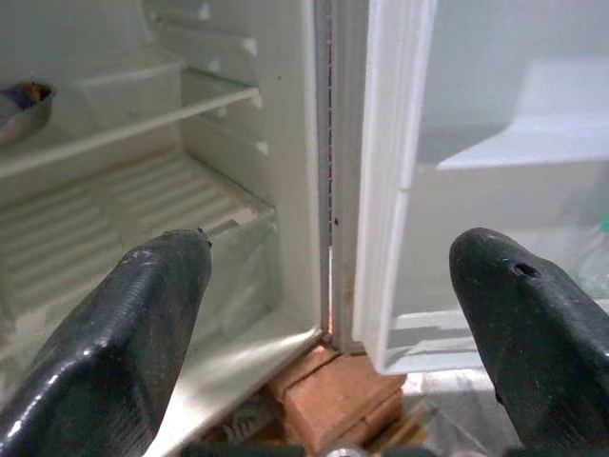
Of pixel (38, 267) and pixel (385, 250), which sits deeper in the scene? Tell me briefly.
Pixel (38, 267), by depth.
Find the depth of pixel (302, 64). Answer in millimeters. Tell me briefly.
Looks like 402mm.
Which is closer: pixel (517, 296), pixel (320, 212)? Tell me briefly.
Going with pixel (517, 296).
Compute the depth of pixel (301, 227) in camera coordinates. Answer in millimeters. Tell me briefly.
About 546mm.
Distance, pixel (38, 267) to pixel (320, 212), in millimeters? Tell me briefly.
Around 366mm, point to point.
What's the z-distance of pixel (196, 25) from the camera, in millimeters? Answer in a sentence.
The camera is 479mm from pixel (196, 25).
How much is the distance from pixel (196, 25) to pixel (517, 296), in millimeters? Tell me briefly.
~516mm
